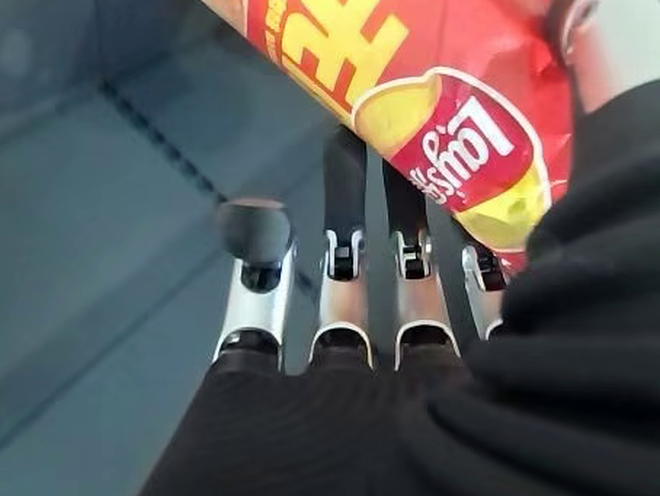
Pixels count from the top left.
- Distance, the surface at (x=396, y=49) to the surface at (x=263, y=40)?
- approximately 32mm
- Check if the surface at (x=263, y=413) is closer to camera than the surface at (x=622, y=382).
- no
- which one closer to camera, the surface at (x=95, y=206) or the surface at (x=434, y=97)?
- the surface at (x=434, y=97)
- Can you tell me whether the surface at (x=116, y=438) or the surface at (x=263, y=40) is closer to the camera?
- the surface at (x=263, y=40)
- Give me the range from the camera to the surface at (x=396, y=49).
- approximately 87mm
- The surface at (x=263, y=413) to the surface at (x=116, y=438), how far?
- approximately 374mm
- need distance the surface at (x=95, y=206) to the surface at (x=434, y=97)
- approximately 458mm
